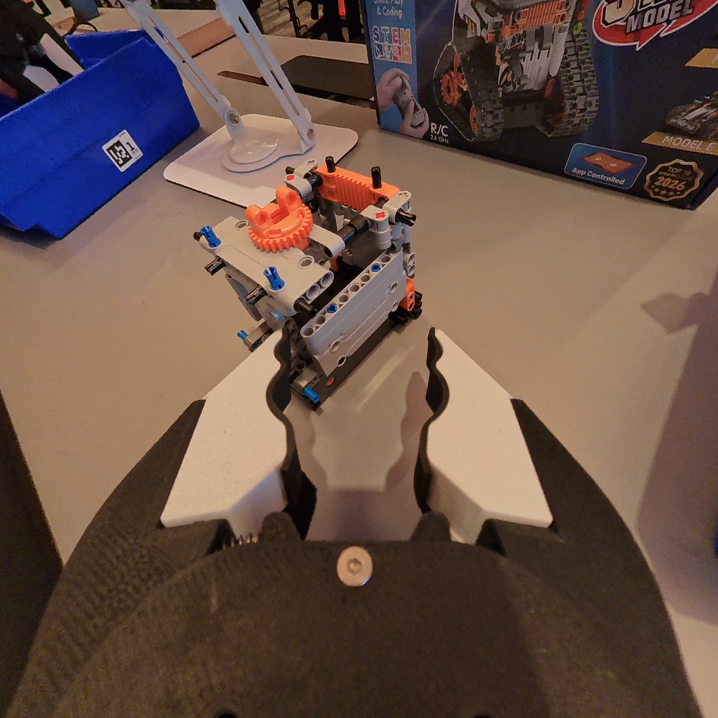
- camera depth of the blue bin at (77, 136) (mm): 330
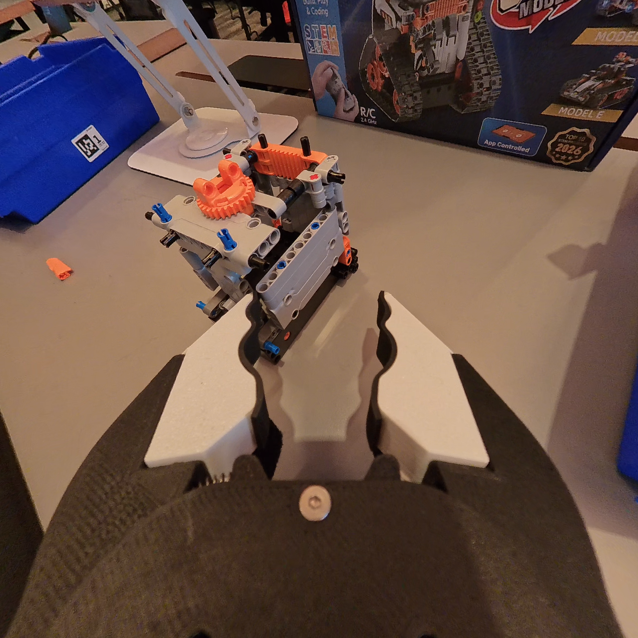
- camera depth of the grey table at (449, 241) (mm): 220
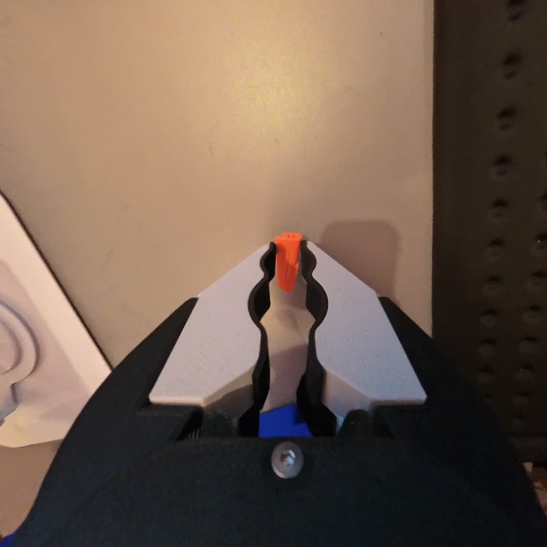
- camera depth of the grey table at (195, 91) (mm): 158
